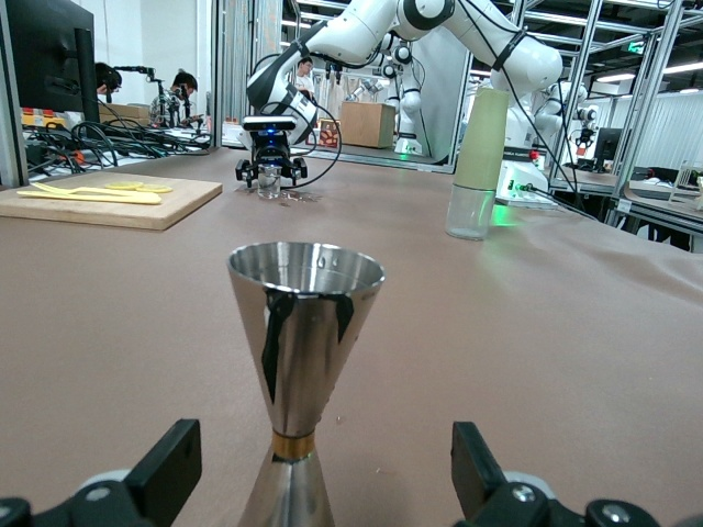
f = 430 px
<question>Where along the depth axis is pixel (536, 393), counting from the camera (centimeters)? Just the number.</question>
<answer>28.7</answer>
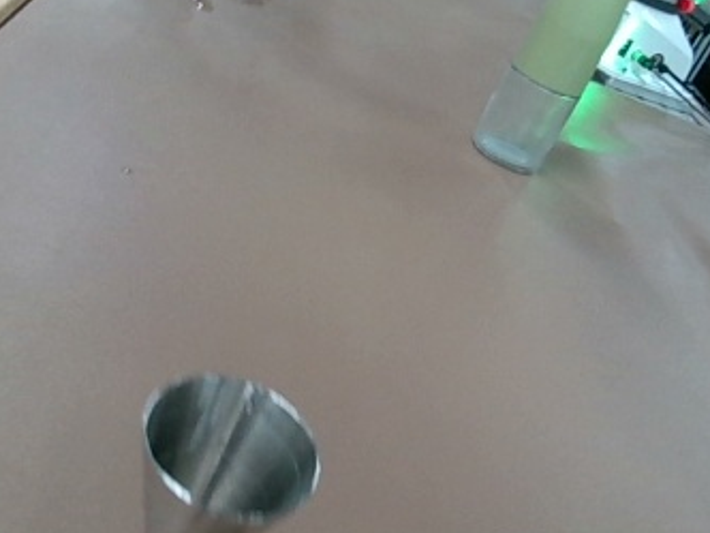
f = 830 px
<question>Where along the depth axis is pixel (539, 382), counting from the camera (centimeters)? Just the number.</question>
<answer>51.3</answer>
